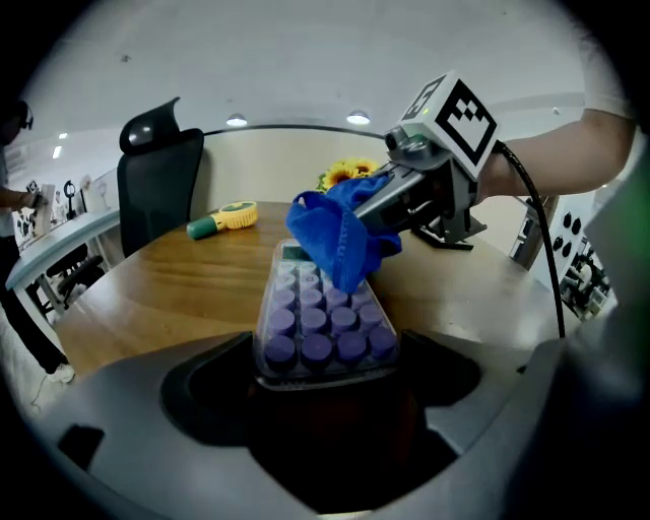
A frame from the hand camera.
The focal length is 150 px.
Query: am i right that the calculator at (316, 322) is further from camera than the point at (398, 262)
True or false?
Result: False.
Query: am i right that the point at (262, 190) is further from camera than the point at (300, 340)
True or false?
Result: True.
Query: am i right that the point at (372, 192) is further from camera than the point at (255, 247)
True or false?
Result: False.
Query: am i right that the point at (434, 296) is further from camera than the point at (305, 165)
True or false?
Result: False.
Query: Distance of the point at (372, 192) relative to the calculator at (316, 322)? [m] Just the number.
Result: 0.128
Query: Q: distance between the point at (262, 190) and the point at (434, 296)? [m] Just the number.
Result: 0.588
